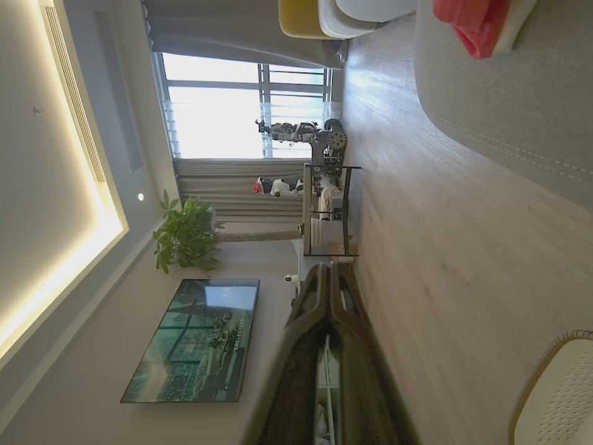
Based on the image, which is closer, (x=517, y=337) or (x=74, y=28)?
(x=517, y=337)

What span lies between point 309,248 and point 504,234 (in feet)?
6.045

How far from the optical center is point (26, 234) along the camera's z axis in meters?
2.551

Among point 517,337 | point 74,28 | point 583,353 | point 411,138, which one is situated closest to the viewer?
point 583,353

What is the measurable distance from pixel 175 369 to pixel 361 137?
7.129ft

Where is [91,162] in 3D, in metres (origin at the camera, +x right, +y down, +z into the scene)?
(-1.996, -0.582, 3.180)

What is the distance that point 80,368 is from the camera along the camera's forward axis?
92.91 inches

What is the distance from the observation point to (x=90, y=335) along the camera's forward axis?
2637 millimetres

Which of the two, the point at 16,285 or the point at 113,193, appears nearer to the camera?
the point at 16,285

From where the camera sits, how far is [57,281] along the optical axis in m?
2.837

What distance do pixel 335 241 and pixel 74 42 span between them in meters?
2.935

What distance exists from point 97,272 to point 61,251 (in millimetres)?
348

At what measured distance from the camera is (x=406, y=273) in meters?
1.393

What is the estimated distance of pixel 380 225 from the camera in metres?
1.871

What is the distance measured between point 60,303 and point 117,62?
2.533m

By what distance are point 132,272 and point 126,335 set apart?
2.901 ft

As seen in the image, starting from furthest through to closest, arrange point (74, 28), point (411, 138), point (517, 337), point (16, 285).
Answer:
1. point (74, 28)
2. point (16, 285)
3. point (411, 138)
4. point (517, 337)

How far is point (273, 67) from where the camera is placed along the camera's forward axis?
3.709 metres

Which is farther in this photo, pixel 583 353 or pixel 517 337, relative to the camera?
pixel 517 337

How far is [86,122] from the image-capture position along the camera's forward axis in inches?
118.28

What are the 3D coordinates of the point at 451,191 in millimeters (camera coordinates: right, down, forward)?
(497, -99, 942)

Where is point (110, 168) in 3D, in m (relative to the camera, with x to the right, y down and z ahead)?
(-1.911, -0.557, 3.352)

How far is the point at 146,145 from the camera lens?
3911 millimetres
